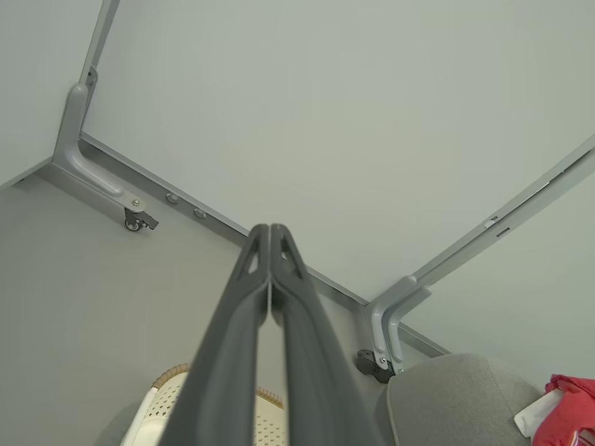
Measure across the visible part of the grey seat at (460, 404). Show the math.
Physical span ≈ 27.4 cm
Endpoints: (377, 404), (529, 404)
Span in the image = 529 - 377 = 152 px
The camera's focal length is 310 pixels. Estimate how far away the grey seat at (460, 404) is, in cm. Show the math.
Depth = focal length · physical span / span in the image = 310 · 27.4 / 152 = 55.9 cm
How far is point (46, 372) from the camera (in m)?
0.455
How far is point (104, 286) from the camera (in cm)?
59.7
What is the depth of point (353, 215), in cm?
78.8
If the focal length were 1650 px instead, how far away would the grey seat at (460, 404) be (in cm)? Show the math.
Depth = focal length · physical span / span in the image = 1650 · 27.4 / 152 = 297.4 cm
